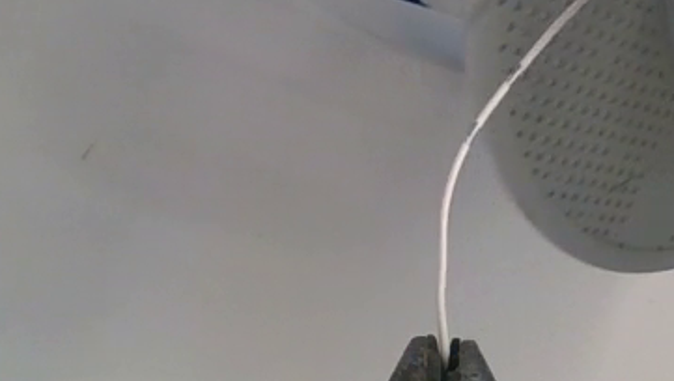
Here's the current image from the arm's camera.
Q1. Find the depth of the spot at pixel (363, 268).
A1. 0.426 meters

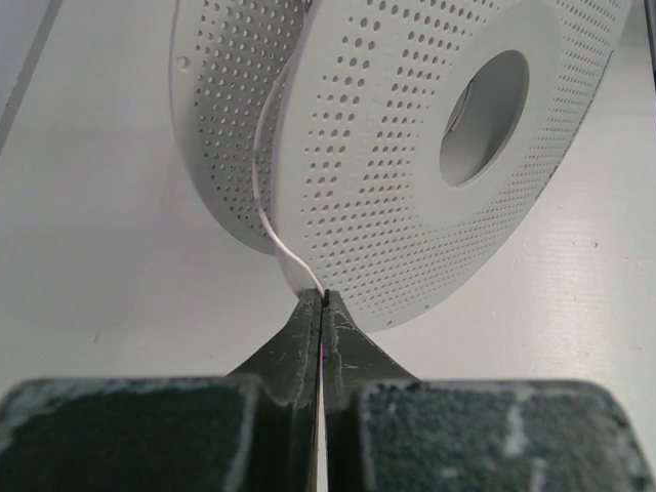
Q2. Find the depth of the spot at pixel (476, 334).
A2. 0.387 meters

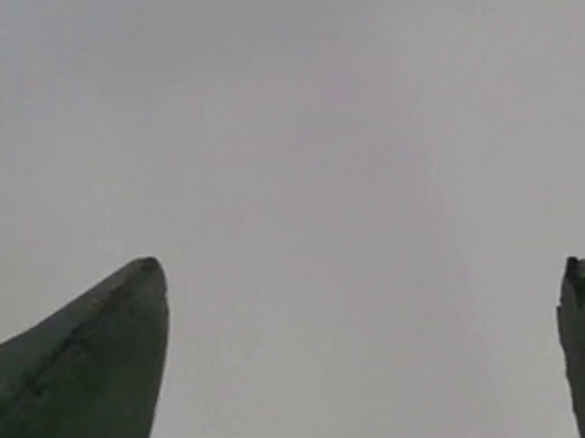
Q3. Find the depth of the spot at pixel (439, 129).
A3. 0.312 meters

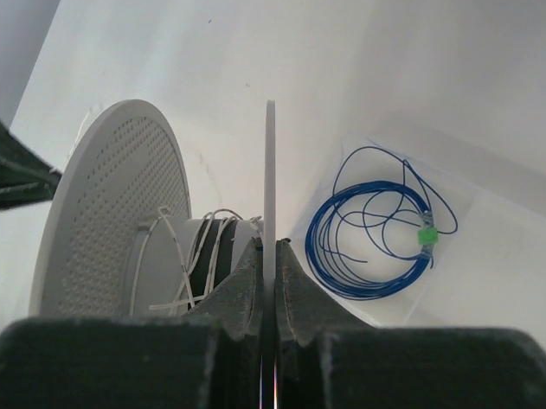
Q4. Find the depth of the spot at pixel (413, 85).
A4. 0.429 meters

